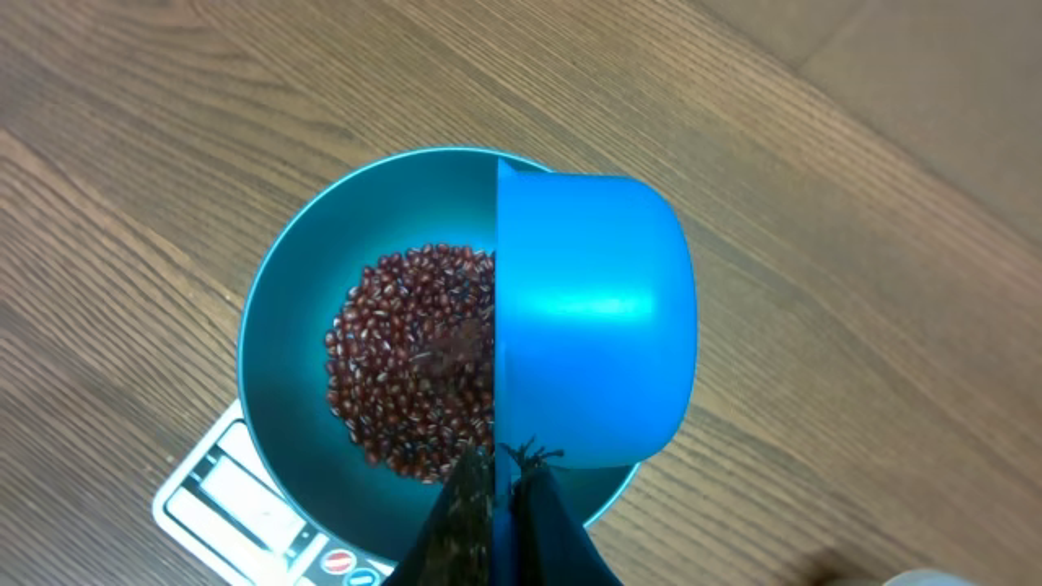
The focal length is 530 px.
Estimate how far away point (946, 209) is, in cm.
39.5
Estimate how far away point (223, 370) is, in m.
0.285
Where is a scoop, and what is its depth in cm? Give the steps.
Position in the image: (595, 318)
Edge pixels: (497, 316), (696, 316)
Size in the image = 696 - 497 = 199 px
Actual size ≈ 4.2 cm
Depth = focal length · actual size / size in the image = 530 · 4.2 / 199 = 11.2 cm
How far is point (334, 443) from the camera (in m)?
0.237
